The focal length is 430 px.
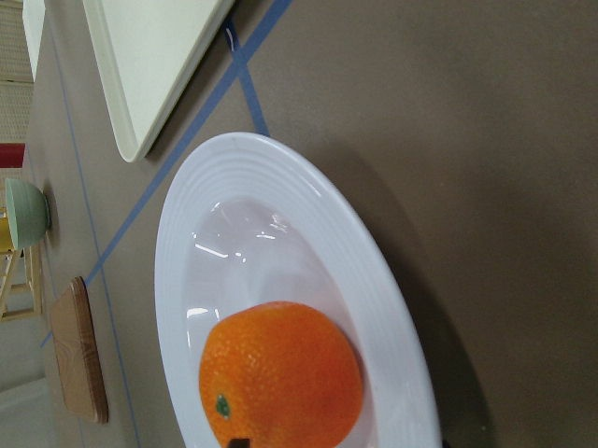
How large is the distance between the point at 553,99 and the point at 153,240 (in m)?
0.34

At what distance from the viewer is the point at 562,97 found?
0.12m

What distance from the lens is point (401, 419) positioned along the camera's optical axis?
0.453ft

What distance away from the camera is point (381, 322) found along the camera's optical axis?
139 millimetres

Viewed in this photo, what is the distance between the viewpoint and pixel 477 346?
0.15 metres

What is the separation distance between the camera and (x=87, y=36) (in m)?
0.47

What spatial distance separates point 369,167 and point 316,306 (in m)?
0.07

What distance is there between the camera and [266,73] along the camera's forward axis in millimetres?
227

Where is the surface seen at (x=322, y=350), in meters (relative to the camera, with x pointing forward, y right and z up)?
(0.163, 0.009, -0.048)

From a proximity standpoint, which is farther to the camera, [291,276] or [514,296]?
[291,276]

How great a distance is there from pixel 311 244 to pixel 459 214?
0.06 meters

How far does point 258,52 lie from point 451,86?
0.12 m

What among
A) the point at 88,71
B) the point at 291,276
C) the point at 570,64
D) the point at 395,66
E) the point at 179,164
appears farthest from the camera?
the point at 88,71

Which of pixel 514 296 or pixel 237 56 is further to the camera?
pixel 237 56

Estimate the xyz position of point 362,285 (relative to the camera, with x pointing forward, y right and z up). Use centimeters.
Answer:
(14.4, 2.1, -2.1)

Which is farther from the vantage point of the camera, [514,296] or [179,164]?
[179,164]

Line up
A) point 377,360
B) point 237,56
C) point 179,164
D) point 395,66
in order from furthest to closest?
point 179,164 → point 237,56 → point 395,66 → point 377,360

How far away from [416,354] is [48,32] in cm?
71.5

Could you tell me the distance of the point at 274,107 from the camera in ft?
0.74

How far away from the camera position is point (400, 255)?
17.2 centimetres

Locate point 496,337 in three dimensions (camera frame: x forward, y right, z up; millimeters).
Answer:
(145, 66, -39)

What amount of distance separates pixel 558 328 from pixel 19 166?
1.31 meters

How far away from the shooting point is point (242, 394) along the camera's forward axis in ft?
0.51
